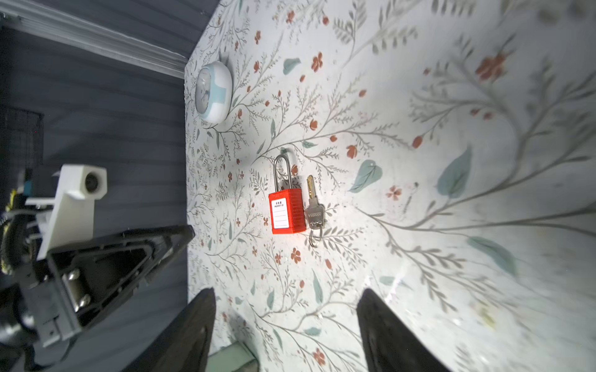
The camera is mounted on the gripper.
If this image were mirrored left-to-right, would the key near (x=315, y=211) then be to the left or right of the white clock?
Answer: Left
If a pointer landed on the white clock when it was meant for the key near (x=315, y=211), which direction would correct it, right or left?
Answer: Right
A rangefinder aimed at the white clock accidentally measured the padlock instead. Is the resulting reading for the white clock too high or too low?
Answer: Too low
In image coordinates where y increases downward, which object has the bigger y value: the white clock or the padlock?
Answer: The padlock
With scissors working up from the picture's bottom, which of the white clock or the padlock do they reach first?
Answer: The padlock
